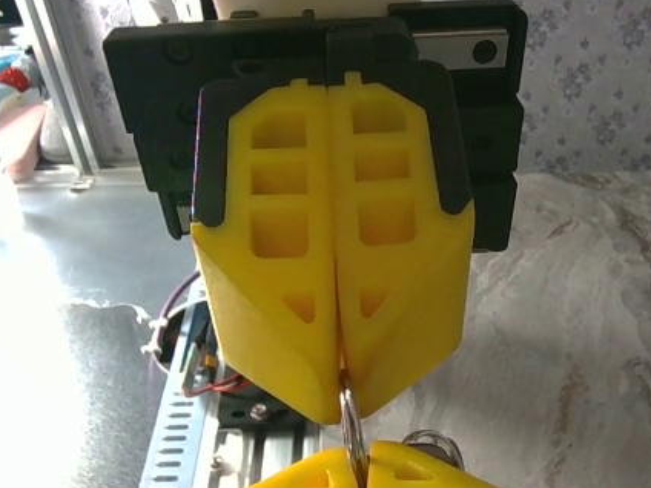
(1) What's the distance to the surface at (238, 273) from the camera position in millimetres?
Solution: 100 millimetres
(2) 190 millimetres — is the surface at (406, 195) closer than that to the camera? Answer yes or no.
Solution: yes
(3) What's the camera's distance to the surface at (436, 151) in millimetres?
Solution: 113 millimetres
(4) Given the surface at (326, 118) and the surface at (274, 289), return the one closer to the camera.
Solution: the surface at (274, 289)
